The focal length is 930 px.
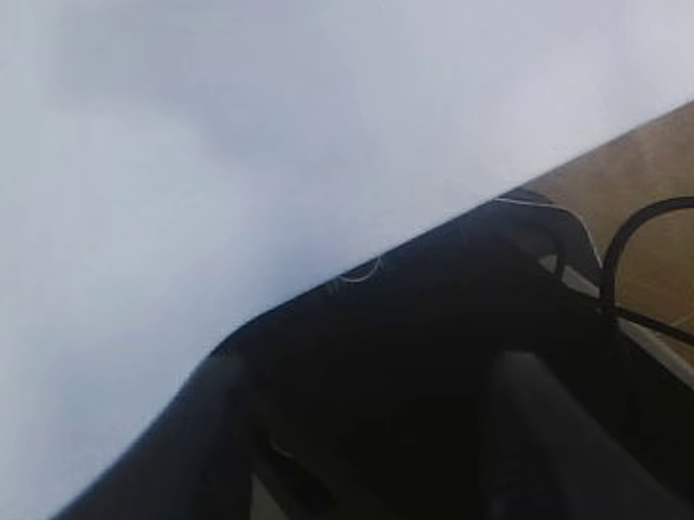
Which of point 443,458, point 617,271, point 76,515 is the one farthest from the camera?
point 617,271

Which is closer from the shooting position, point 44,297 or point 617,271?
point 44,297

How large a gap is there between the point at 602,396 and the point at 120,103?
0.431 m

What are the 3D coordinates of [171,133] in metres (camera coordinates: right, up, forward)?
(-0.048, 0.035, 0.252)

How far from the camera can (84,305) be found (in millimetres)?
248

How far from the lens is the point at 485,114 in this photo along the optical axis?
27.8 centimetres

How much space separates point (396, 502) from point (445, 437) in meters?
0.051

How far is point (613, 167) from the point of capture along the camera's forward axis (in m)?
1.128

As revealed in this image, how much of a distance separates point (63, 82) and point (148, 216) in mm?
42

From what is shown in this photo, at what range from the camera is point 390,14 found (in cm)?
26.7

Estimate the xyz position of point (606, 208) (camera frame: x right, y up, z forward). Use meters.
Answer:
(0.316, 0.062, 1.132)

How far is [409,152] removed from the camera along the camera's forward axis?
271 mm

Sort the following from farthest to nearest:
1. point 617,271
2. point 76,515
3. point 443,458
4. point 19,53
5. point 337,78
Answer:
point 617,271, point 443,458, point 337,78, point 19,53, point 76,515

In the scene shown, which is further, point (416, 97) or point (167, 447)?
point (416, 97)

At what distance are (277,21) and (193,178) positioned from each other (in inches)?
1.98

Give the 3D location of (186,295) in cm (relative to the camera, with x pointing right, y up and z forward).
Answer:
(-4.4, -1.0, 25.6)

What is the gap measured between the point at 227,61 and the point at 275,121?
0.021 meters

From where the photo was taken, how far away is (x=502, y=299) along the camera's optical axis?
27.69 inches

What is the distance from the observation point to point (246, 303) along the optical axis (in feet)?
0.854

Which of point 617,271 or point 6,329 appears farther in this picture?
point 617,271

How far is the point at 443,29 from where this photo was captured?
0.272 metres

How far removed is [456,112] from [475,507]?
1.193ft

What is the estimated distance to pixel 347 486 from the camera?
64.5cm
